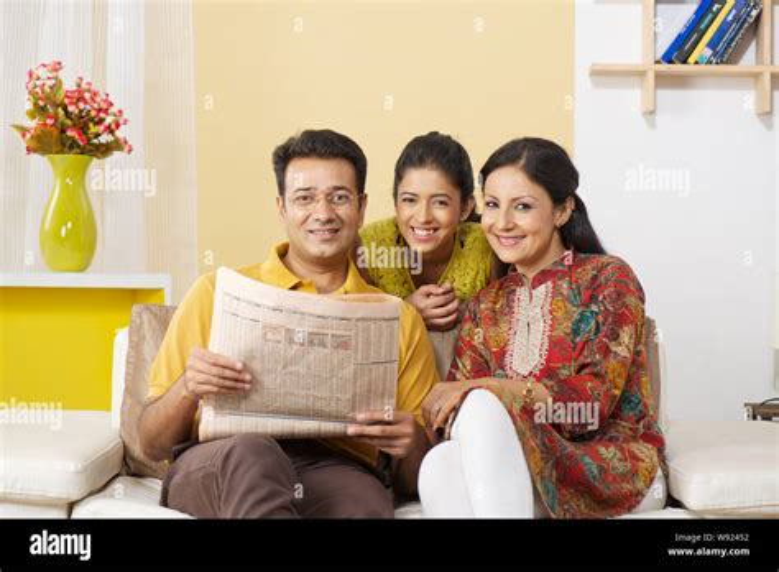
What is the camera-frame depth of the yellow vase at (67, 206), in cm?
278.3
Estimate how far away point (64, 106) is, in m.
2.709
